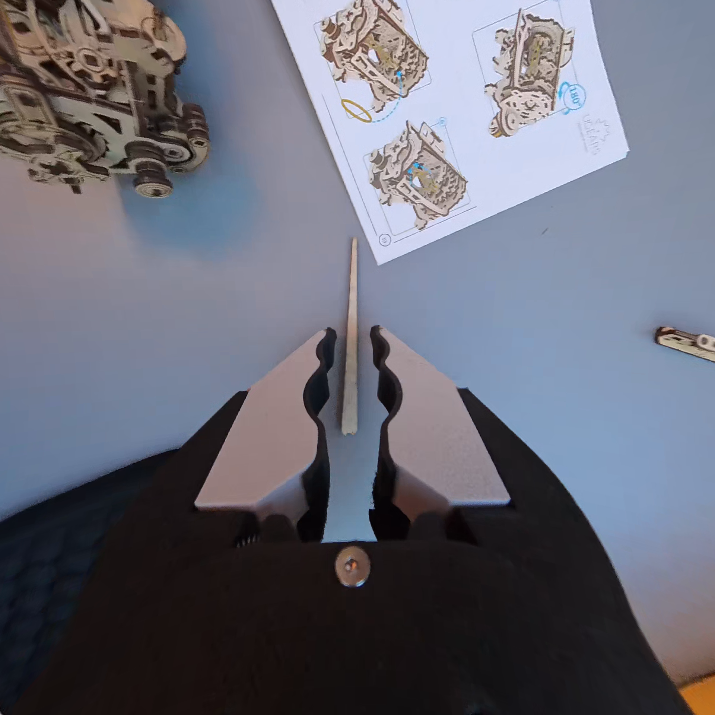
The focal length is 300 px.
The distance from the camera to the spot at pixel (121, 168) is 11.9 cm.
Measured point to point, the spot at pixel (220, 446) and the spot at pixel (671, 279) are 23.5 cm apart.
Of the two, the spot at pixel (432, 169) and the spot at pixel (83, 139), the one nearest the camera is the spot at pixel (83, 139).
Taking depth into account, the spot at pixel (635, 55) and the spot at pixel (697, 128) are 5.0 cm apart.
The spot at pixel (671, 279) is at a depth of 16.5 cm.
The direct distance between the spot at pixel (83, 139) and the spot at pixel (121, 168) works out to 1.9 cm.
